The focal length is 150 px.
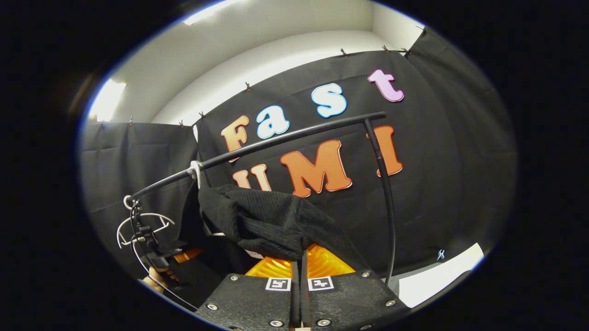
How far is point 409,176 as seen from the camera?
0.750 m

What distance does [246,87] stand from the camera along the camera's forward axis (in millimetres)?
1114

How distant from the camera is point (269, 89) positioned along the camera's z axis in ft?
3.283

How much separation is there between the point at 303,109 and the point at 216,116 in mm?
814

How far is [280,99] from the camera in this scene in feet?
3.182

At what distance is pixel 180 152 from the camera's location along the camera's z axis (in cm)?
109.4

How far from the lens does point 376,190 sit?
80.4 centimetres

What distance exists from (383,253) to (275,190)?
102.8 centimetres

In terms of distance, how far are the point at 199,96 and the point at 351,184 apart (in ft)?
6.146

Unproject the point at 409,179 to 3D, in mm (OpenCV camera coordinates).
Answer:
(743, 79, 751)

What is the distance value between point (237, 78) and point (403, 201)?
189.1 cm

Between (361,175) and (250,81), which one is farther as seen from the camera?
(250,81)

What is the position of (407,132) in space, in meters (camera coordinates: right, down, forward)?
(0.741, -0.279, 0.745)

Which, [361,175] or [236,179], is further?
[236,179]

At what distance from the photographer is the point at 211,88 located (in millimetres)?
1214

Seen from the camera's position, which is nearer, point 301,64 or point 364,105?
point 364,105

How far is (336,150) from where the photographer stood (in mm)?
856

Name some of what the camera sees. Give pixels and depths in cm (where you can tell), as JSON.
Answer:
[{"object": "hanger hook", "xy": [195, 169]}, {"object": "rail", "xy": [294, 133], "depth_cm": 31.4}, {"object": "pale floor strip", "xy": [437, 276]}]
